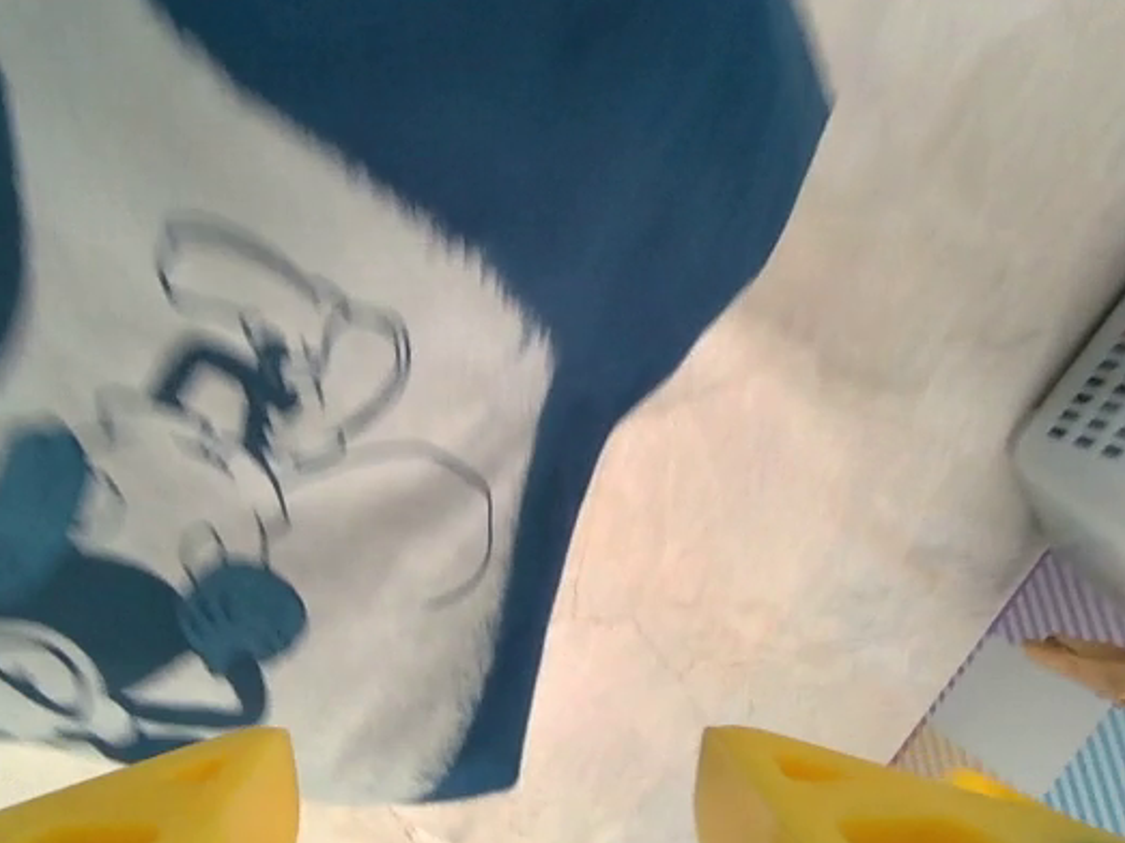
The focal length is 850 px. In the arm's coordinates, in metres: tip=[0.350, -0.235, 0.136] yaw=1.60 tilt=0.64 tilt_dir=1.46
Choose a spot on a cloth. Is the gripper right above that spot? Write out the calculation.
Cloth: at (259, 267)
Spot straight below the gripper: (158, 397)
Offset right in the image: about 0.024 m
Offset up in the image: about 0.022 m
Image right, in the arm's axes = (cos(yaw), sin(yaw)) = (cos(1.60), sin(1.60)) = (-0.029, 1.000)
Image up, in the arm's axes = (-sin(yaw), cos(yaw)) = (-1.000, -0.029)
Move = offset right * image right + offset up * image up = 0.024 * (-0.029, 1.000) + 0.022 * (-1.000, -0.029) = (-0.023, 0.023) m
Goal = tip + move = (0.350, -0.235) + (-0.023, 0.023) = (0.327, -0.212) m
Length of the move = sqrt((-0.023)^2 + 0.023^2) = 0.033 m
Lined up (within 0.02 m)? 0.033 >= 0.02, so no
